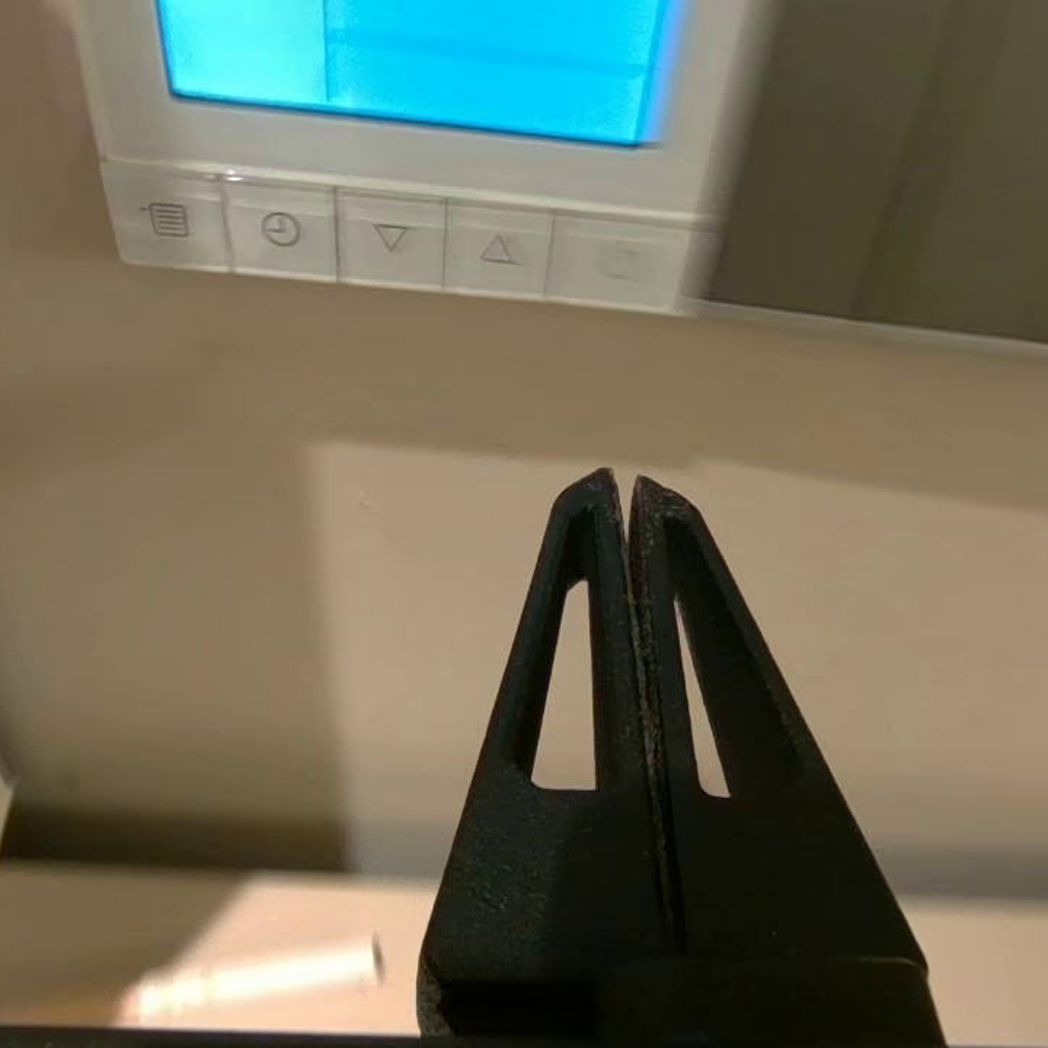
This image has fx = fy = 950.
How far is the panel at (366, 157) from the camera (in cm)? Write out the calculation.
True size ≈ 8.6 cm
Endpoints: (102, 157), (732, 157)
Size in the image = 732 - 102 = 630 px
Distance = focal length × true size / size in the image = 950 × 8.6 / 630 = 13.0 cm
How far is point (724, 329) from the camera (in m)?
0.167
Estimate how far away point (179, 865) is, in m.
0.296
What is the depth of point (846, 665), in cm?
23.3
